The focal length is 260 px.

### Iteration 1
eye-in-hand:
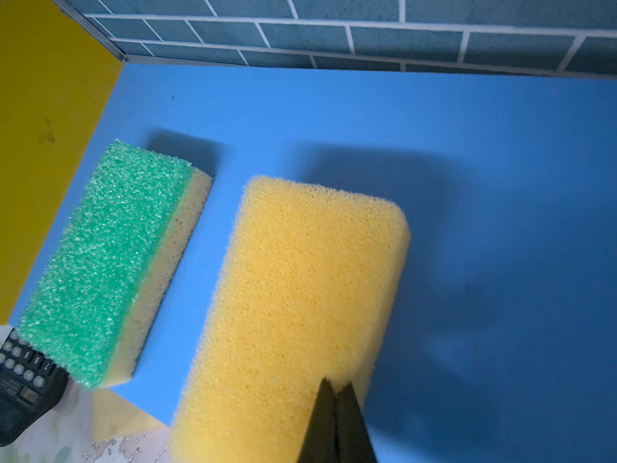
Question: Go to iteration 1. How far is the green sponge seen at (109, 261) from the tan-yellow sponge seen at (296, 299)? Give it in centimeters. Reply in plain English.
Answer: The estimated distance from the tan-yellow sponge seen at (296, 299) to the green sponge seen at (109, 261) is 12.0 centimeters.


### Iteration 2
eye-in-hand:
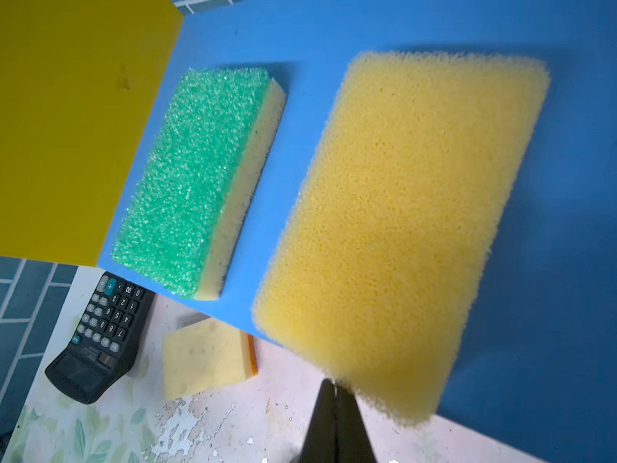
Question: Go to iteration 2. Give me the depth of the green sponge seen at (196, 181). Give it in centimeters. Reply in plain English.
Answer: The camera depth at the green sponge seen at (196, 181) is 13.9 centimeters.

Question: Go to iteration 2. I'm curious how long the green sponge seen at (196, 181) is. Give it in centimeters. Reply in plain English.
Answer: Measured end to end, the green sponge seen at (196, 181) is approximately 11.6 centimeters.

